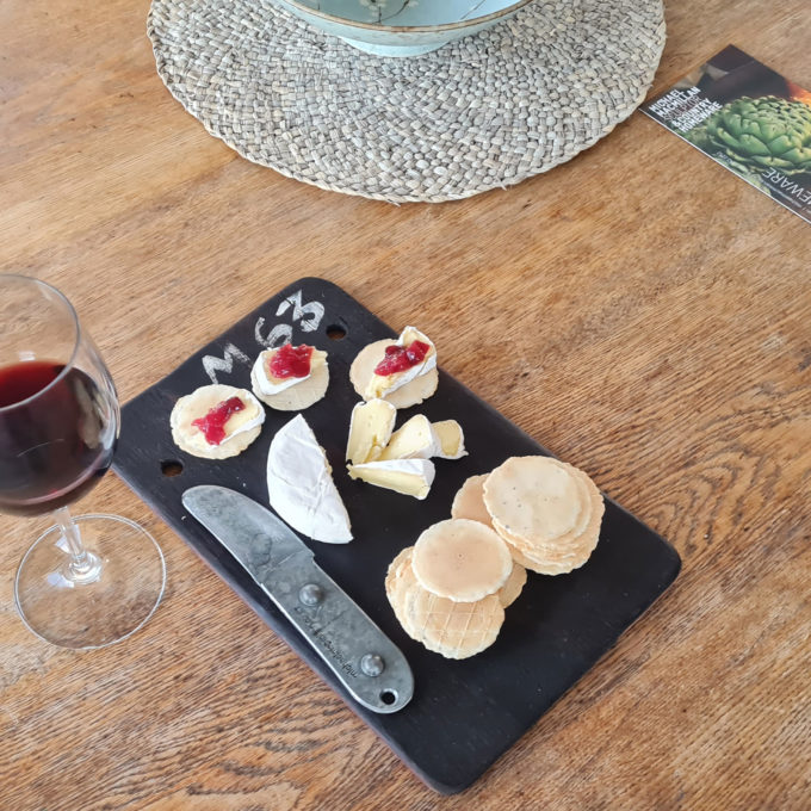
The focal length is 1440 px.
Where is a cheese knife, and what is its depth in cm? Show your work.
Location: (307, 596)
Endpoints: (204, 484), (404, 704)
Apparent size = sqrt((404 - 204)**2 + (704 - 484)**2) = 297 px
Actual size ~ 14.8 cm
Distance from the camera = focal length * actual size / apparent size = 1440 * 14.8 / 297 = 71.8 cm
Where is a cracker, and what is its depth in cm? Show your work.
Location: (533, 497)
Endpoints: (486, 481), (579, 514)
Apparent size = sqrt((579 - 486)**2 + (514 - 481)**2) = 99 px
Actual size ~ 4.9 cm
Distance from the camera = focal length * actual size / apparent size = 1440 * 4.9 / 99 = 71.3 cm
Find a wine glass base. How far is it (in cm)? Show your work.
Location: (96, 594)
Endpoints: (19, 613), (162, 555)
Apparent size = sqrt((162 - 19)**2 + (613 - 555)**2) = 154 px
Actual size ~ 7.9 cm
Distance from the camera = focal length * actual size / apparent size = 1440 * 7.9 / 154 = 73.9 cm
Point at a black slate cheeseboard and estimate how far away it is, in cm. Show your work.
Location: (395, 521)
Endpoints: (190, 359), (571, 683)
Apparent size = sqrt((571 - 190)**2 + (683 - 359)**2) = 500 px
Actual size ~ 25.9 cm
Distance from the camera = focal length * actual size / apparent size = 1440 * 25.9 / 500 = 74.6 cm
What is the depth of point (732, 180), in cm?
91.5
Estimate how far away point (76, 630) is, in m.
0.722
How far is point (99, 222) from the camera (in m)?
0.876
